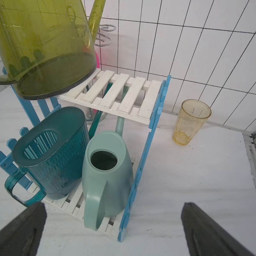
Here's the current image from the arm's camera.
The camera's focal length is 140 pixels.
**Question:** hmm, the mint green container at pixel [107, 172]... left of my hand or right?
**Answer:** left

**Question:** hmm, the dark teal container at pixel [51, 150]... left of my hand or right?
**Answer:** left

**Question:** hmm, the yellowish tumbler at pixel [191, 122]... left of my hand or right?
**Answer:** right

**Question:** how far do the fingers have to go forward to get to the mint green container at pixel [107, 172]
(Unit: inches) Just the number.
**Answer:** 5.3

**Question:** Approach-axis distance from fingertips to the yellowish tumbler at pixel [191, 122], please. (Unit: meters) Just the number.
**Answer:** 0.333

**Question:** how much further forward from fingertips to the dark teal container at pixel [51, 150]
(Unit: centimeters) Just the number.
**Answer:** 16.2

